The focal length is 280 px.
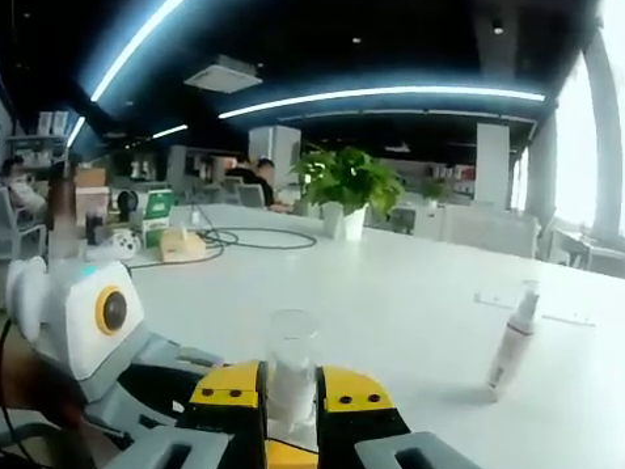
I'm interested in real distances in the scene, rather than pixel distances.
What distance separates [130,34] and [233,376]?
3826 millimetres

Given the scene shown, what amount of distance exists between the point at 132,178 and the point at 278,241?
18.603 ft

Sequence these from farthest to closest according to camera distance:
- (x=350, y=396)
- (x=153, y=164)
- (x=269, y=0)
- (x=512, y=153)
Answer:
1. (x=153, y=164)
2. (x=512, y=153)
3. (x=269, y=0)
4. (x=350, y=396)

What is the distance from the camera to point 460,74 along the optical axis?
9.519ft

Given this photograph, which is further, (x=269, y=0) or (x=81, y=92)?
(x=81, y=92)

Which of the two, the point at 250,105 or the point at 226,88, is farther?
the point at 250,105

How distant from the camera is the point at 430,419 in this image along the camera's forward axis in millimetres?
190

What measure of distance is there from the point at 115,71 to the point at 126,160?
2528mm

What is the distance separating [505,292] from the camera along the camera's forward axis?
51.4cm

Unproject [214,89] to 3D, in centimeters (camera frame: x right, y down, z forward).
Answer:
(-159.0, -237.8, 391.6)

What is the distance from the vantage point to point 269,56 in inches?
124.35

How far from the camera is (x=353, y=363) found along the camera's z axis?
282mm

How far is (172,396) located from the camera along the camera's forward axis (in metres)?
0.124

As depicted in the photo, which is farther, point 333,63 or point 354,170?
point 333,63

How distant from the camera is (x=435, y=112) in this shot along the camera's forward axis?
14.282ft

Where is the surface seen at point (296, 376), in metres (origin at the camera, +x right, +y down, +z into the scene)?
(-0.006, 0.060, 0.106)

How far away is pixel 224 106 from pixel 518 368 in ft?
18.195

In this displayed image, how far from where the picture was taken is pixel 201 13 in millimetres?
2114

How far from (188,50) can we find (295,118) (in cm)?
283.6

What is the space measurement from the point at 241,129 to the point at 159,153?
74.81 inches

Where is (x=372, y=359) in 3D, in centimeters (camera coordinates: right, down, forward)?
(7.0, 14.3, 29.1)

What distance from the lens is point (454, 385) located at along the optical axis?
0.236 meters

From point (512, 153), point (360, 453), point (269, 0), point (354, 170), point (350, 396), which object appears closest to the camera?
point (360, 453)
